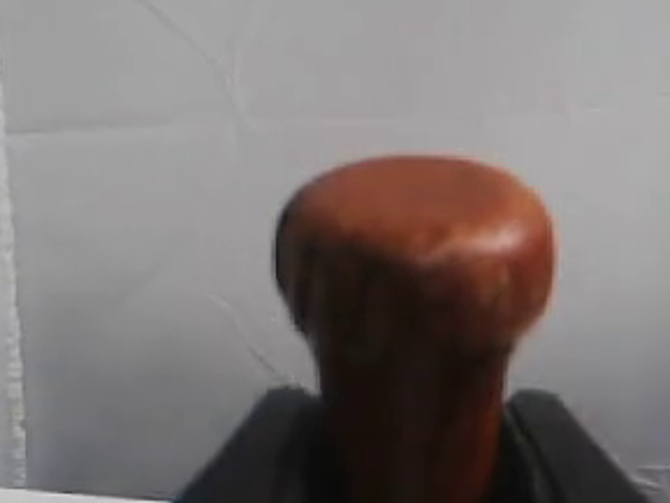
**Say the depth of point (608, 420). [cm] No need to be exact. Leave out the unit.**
58

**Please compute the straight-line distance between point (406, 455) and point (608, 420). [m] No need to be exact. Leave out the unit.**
0.50

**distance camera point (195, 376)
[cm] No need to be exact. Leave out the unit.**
61

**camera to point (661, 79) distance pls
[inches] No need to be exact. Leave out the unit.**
20

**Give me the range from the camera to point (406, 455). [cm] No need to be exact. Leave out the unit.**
10

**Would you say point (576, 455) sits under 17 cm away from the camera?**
Yes.

